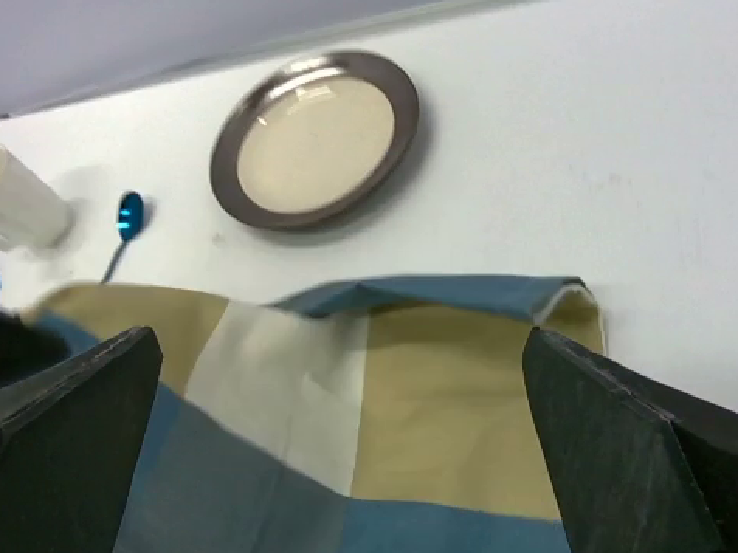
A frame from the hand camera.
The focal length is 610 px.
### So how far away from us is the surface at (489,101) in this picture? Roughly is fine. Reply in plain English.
The camera sees the surface at (489,101) at a depth of 56 centimeters.

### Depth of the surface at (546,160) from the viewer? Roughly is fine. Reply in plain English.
Relative to the camera, the surface at (546,160) sits at a depth of 51 centimeters.

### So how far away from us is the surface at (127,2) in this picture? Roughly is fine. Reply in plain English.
In camera coordinates, the surface at (127,2) has a depth of 72 centimeters.

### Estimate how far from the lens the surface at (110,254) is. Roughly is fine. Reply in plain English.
From the viewpoint of this photo, the surface at (110,254) is 64 centimeters away.

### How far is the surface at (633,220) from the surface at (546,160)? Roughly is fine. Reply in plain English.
Taking depth into account, the surface at (633,220) and the surface at (546,160) are 9 centimeters apart.

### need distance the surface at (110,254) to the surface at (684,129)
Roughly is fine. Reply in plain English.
The Euclidean distance from the surface at (110,254) to the surface at (684,129) measures 55 centimeters.

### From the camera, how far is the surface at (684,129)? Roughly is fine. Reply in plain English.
In camera coordinates, the surface at (684,129) has a depth of 48 centimeters.

